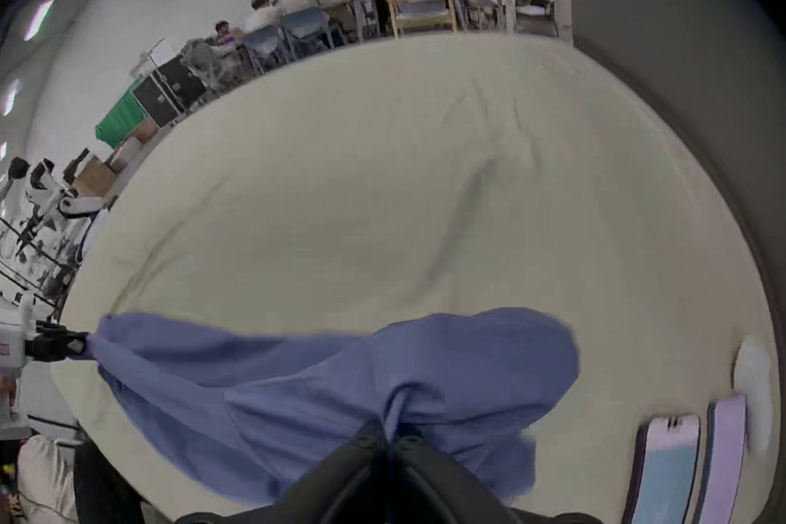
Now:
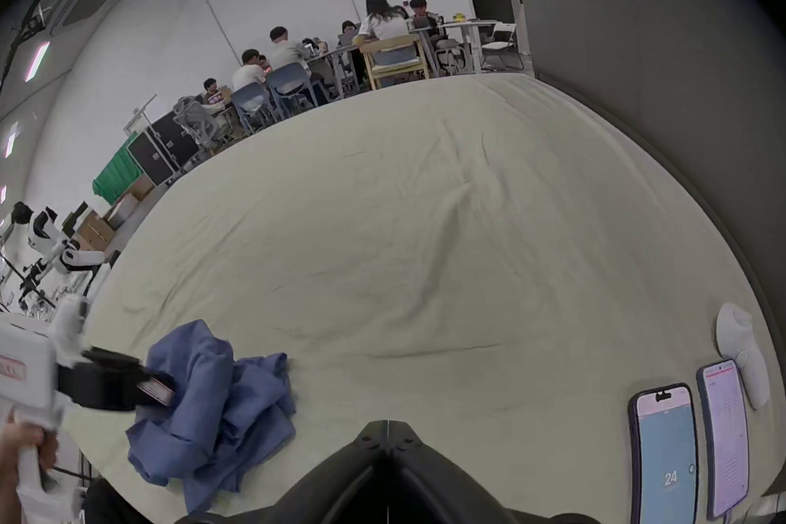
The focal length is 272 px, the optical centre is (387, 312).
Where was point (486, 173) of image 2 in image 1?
[515, 139]
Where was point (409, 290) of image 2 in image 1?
[417, 264]
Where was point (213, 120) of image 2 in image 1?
[222, 61]
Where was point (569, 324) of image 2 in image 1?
[590, 329]
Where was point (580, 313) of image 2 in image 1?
[603, 318]
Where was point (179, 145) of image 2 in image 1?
[185, 87]
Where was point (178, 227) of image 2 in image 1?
[175, 174]
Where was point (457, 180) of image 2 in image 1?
[481, 142]
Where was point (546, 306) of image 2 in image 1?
[569, 304]
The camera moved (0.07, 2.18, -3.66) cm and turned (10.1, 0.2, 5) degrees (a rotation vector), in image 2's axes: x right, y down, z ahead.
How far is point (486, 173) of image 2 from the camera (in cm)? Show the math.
In image 1: (515, 139)
Lens distortion: too large to triangulate
Estimated depth ≈ 38.3 cm
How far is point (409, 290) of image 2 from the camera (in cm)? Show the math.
In image 1: (417, 264)
Lens distortion: small
With the camera's turn undone = (417, 264) rotated by (-10.1, -0.2, -5) degrees = (413, 310)
Shift in y = 310 − 290 = 20 px
Pixels from centre = 310 − 312 = -2 px
Depth = (focal length × move down − pixels from centre × move ahead) ÷ shift = (272 × 2.18 − (-2) × (-3.66)) ÷ 20 = (592.96 − 7.32) ÷ 20 = 585.64 ÷ 20 = 29.3 cm
